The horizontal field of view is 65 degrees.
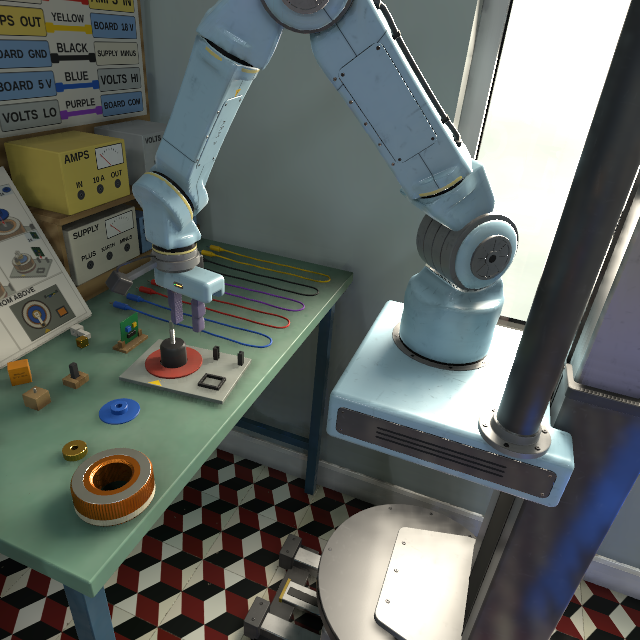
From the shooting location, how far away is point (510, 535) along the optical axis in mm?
781

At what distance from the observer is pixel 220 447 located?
69.49 inches

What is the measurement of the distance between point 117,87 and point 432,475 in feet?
4.302

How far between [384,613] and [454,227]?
0.817 metres

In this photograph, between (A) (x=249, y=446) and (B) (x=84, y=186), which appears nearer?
(B) (x=84, y=186)

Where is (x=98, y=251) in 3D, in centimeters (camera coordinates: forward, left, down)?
(103.3, 45.3, -14.0)

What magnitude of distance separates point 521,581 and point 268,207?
97.2cm

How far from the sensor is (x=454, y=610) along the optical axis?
105.9cm

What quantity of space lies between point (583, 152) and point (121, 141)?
869 mm

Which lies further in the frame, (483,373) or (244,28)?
(483,373)

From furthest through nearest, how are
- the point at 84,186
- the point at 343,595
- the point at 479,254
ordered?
1. the point at 343,595
2. the point at 84,186
3. the point at 479,254

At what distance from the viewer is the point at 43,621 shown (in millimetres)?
1230

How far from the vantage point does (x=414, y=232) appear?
46.63 inches

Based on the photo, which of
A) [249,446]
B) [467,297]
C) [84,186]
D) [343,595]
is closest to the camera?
[467,297]

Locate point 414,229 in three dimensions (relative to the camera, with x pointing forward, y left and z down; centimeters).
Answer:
(118.1, -22.1, -21.2)

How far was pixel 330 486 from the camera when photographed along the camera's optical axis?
5.411 ft

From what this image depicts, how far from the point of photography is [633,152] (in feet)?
1.479

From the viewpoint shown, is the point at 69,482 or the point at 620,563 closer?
the point at 69,482

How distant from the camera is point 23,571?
1.335 m

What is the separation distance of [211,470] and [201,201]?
1.208 m

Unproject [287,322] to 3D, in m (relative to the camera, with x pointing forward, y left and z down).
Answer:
(1.024, 0.066, 0.005)

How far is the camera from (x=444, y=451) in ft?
2.173

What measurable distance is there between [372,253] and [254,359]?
1.591 ft
